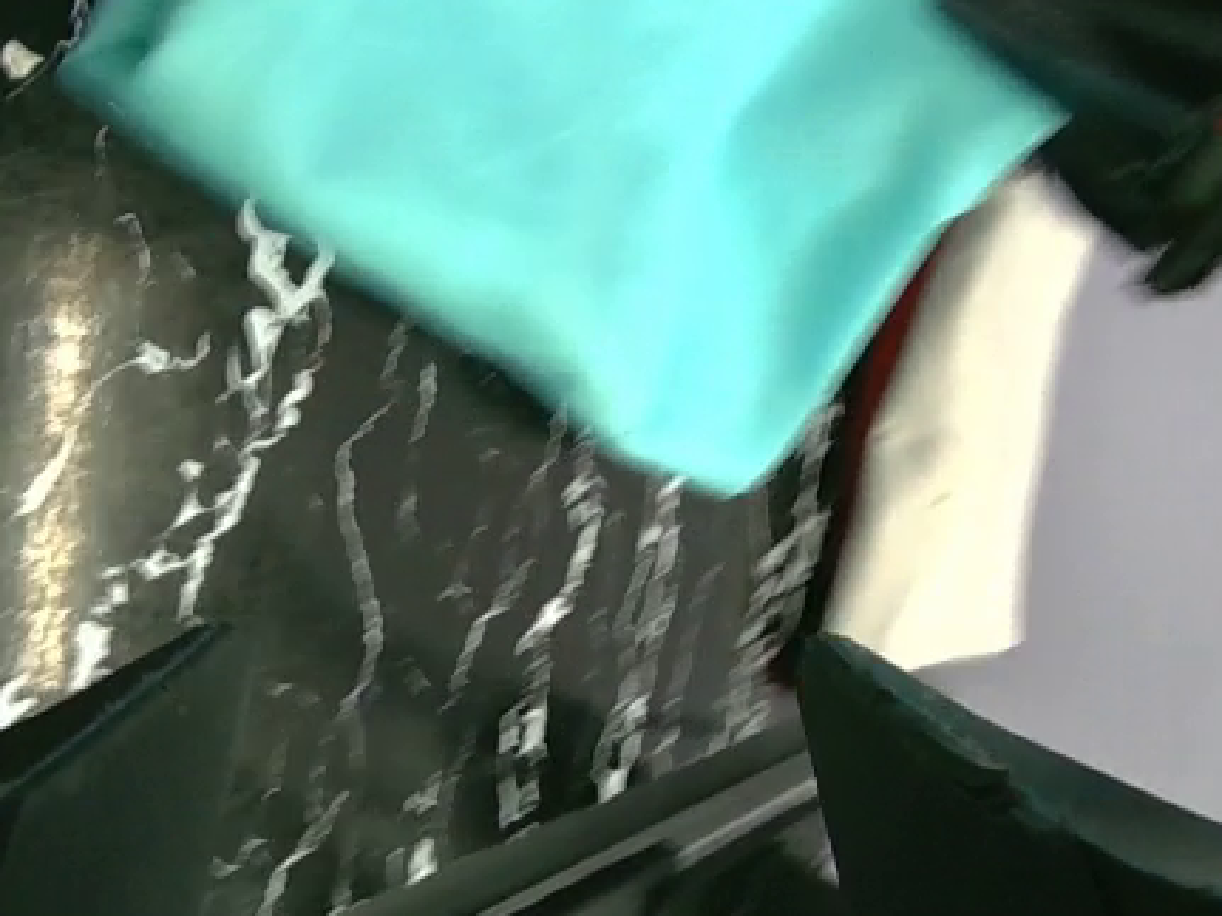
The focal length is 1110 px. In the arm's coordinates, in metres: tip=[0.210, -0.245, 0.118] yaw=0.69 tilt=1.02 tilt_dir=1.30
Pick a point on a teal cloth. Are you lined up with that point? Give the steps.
Teal cloth: at (619, 95)
Spot straight below the gripper: (67, 492)
Error right in the picture ≈ 0.124 m
Error up in the picture ≈ 0.072 m
Picture right, in the arm's axes = (cos(yaw), sin(yaw)) = (cos(0.69), sin(0.69)) = (0.771, 0.637)
Picture up, in the arm's axes = (-sin(yaw), cos(yaw)) = (-0.637, 0.771)
Move = error right × picture right + error up × picture up = 0.124 × (0.771, 0.637) + 0.072 × (-0.637, 0.771) = (0.050, 0.135) m
New position = tip + move = (0.210, -0.245) + (0.050, 0.135) = (0.260, -0.110) m
Distance to move = √(0.050² + 0.135²) = 0.144 m
Lined up (within 0.02 m)? 0.144 ≥ 0.02, so no
